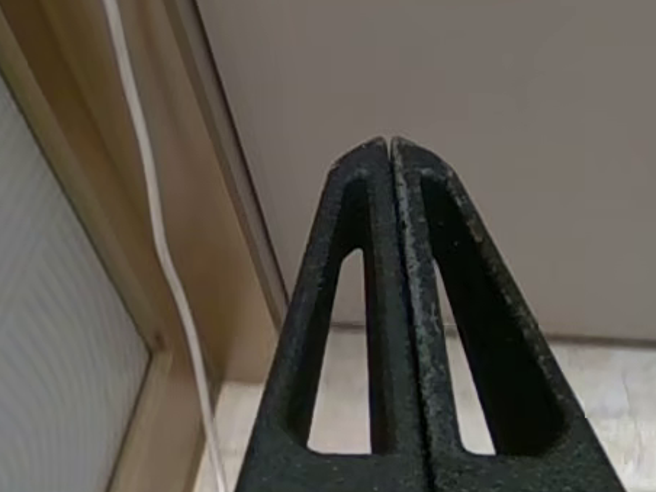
For my depth test, please say which of the spot at (240, 190) and the spot at (322, 38) is the farther object. -> The spot at (240, 190)
Okay, the spot at (211, 473) versus the spot at (48, 47): which one's closer to the camera? -> The spot at (48, 47)
Please report the distance between the lens and the spot at (607, 87). Report lengths in m. -> 0.613 m
So how far away from us is the spot at (408, 52) in this picture? Report lengths in m. -> 0.614 m
How far away does the spot at (215, 259) sit from the point where this was shot? Report lengths in m. -> 0.751 m
